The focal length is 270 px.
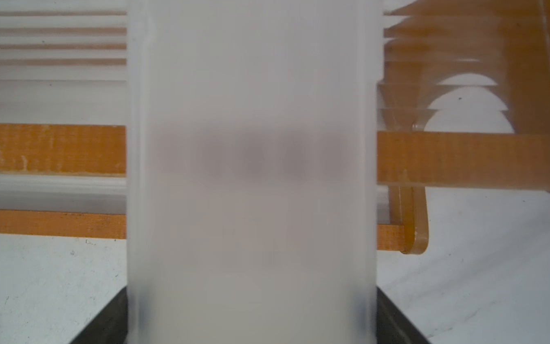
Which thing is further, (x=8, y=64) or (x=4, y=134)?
(x=8, y=64)

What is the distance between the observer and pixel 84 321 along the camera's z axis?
0.245 meters

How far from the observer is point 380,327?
0.297 feet

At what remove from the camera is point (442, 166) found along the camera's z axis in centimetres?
10.9

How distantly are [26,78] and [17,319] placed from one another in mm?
218

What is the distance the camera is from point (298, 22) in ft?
0.267

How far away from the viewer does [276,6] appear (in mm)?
80

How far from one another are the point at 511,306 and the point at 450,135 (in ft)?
0.774

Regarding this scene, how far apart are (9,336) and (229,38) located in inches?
12.83

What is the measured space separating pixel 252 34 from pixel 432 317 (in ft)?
0.900

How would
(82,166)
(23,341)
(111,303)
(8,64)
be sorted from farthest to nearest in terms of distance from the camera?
(8,64)
(23,341)
(82,166)
(111,303)

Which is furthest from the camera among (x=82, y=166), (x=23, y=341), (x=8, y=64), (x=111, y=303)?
(x=8, y=64)

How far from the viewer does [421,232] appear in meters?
0.231

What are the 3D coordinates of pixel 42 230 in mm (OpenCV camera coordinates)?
(-208, 48, 233)

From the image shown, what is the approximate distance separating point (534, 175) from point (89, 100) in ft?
1.091

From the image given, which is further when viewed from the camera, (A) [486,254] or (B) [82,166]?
(A) [486,254]

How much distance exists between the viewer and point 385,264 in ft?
0.857

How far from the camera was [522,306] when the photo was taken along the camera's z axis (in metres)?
0.263

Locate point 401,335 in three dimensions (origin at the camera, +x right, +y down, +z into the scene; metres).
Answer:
(0.033, 0.040, 0.080)

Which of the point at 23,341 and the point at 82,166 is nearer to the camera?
the point at 82,166

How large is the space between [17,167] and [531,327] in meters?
0.376

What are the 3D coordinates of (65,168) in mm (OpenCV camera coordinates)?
(-83, -1, 102)

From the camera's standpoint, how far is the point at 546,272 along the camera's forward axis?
0.267m
